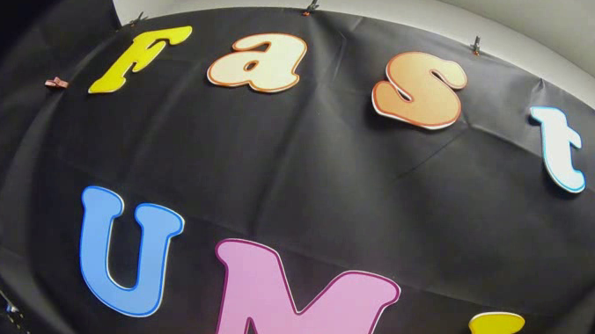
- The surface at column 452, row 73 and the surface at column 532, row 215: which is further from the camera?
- The surface at column 452, row 73
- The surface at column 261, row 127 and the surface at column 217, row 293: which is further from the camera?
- The surface at column 261, row 127
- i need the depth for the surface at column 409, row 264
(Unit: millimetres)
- Approximately 469 mm
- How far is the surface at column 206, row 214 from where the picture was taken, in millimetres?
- Approximately 546 mm
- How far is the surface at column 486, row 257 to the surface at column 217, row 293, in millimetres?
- Approximately 563 mm
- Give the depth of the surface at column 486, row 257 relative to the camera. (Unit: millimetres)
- Approximately 447 mm
